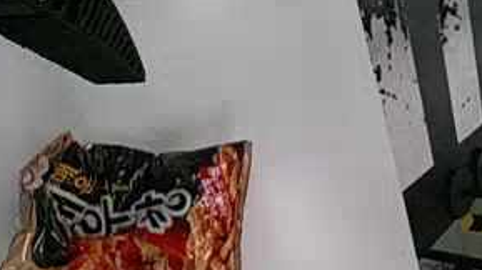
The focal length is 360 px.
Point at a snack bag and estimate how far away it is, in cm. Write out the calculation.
Pixel: (127, 237)
Edges: (19, 234), (239, 245)
Apparent size = sqrt((239 - 19)^2 + (245 - 234)^2) = 220 px
Physical size ≈ 16.6 cm
Depth = focal length * physical size / apparent size = 360 * 16.6 / 220 = 27.2 cm
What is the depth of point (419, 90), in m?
1.979
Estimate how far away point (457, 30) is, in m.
2.205
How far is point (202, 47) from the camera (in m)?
0.364
